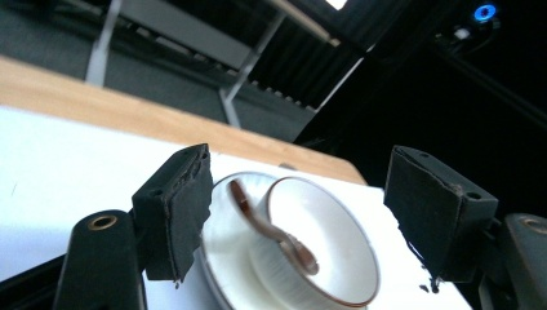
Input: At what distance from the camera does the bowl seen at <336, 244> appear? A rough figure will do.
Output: about 26 centimetres
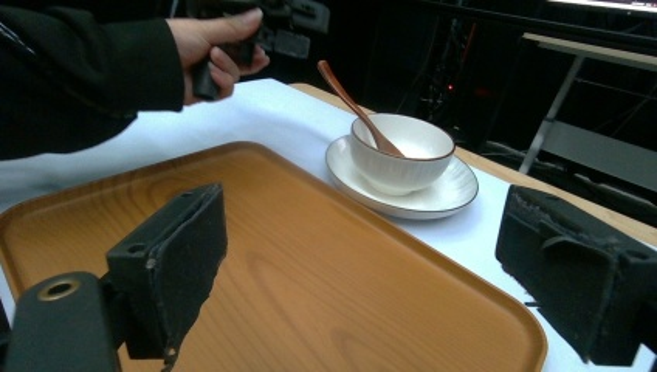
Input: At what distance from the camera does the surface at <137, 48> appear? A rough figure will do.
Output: about 29 centimetres
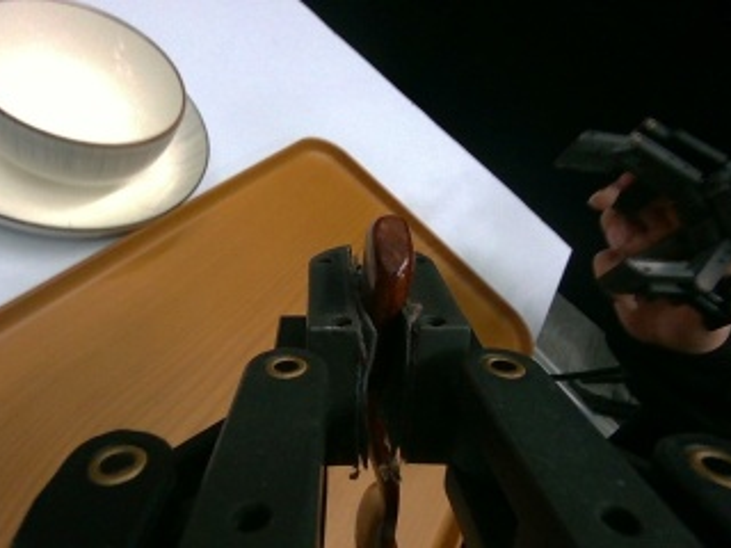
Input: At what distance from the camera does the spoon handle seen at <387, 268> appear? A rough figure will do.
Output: about 8 centimetres
